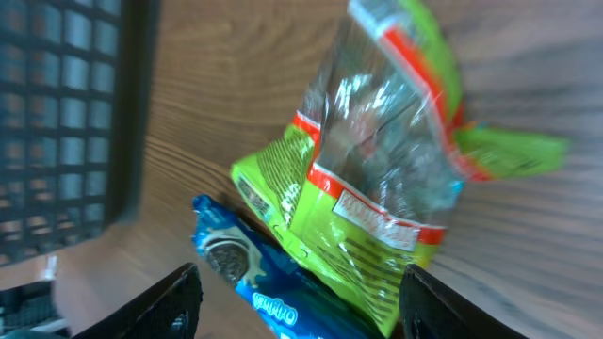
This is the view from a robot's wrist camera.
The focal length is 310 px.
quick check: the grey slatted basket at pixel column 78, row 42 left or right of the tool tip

left

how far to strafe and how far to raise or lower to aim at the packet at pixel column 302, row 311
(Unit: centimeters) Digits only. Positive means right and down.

(0.2, 7.7)

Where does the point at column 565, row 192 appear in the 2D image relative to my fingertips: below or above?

above

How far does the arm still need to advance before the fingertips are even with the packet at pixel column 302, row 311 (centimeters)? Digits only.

5.4

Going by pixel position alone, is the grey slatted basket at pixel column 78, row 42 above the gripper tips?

yes

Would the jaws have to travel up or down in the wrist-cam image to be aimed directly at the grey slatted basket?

up

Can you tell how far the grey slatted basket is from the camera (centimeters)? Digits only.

26.5

